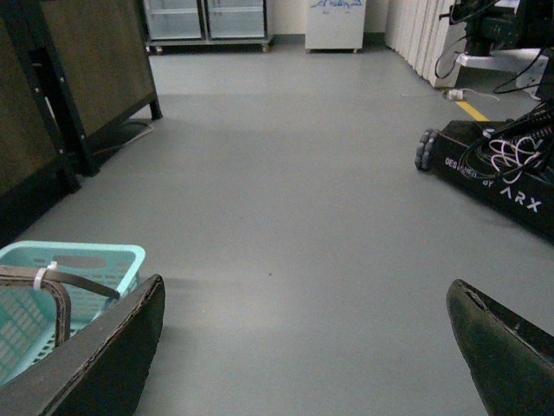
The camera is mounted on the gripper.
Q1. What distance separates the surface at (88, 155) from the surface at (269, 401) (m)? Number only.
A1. 1.106

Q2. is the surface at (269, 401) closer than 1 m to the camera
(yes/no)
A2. yes

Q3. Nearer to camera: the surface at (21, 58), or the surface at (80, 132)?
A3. surface at (21, 58)

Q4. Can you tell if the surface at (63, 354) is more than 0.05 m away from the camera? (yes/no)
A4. yes

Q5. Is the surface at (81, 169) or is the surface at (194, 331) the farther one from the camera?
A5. surface at (81, 169)

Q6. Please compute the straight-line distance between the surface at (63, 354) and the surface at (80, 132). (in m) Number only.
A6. 1.367

